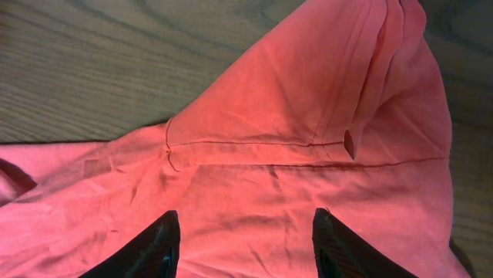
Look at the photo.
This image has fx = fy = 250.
> I need the offset from my fingertips to the garment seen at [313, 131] along my own left/right, up/down and forward/back axes. [inches]
right by 1.8, then up by 0.2, then forward by 3.3
